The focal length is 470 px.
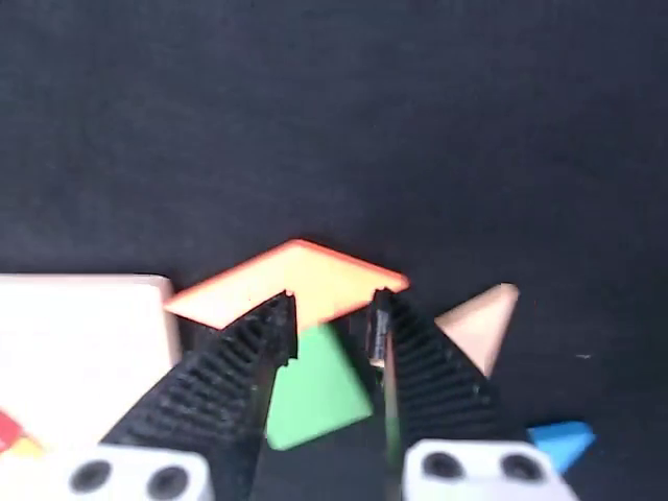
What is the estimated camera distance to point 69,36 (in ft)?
0.452

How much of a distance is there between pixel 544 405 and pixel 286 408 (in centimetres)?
8.6

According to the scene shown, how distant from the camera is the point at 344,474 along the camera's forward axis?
0.557 ft

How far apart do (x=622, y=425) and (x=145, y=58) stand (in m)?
0.191

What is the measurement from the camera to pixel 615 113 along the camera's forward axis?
135mm

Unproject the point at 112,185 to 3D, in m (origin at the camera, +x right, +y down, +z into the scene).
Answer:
(-0.073, -0.020, 0.148)

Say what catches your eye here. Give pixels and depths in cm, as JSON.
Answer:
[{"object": "wooden tray", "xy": [85, 334], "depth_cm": 15.7}]

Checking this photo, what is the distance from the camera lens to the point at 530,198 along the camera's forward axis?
0.464 feet

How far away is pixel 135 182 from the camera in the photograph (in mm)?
147

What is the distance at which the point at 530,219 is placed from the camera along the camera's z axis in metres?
0.143

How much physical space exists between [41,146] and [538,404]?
7.07 inches

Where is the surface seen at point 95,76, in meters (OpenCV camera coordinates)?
(-0.074, -0.052, 0.140)

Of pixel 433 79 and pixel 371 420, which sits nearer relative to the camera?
pixel 433 79

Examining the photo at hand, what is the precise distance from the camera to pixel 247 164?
0.471 ft

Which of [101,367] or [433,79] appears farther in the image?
[101,367]

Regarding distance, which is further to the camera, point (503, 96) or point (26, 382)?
point (26, 382)

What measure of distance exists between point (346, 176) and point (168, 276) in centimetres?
6.6

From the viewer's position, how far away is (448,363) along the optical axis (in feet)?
0.332
